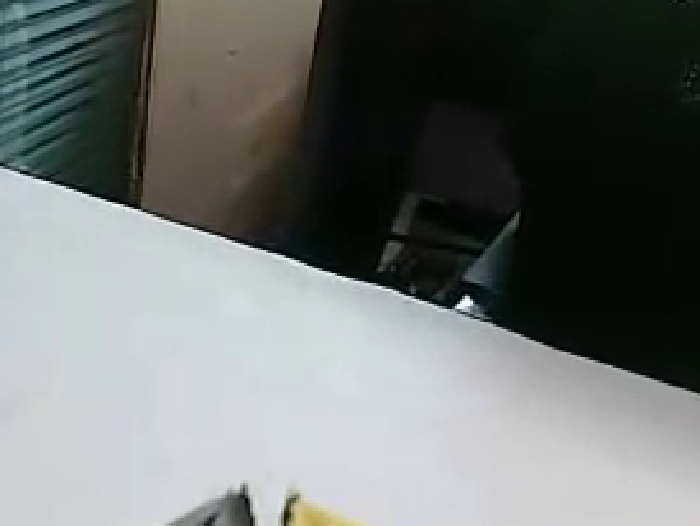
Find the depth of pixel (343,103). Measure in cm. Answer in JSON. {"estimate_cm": 193.5}
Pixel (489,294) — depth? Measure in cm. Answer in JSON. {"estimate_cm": 83.7}
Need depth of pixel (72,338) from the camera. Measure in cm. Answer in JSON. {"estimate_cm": 46.7}
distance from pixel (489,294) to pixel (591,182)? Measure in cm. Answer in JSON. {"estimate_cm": 18.6}
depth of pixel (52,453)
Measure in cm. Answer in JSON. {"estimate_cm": 40.0}
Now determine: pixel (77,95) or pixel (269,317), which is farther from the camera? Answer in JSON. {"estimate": "pixel (77,95)"}
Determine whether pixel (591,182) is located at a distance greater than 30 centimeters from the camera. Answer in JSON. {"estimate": true}
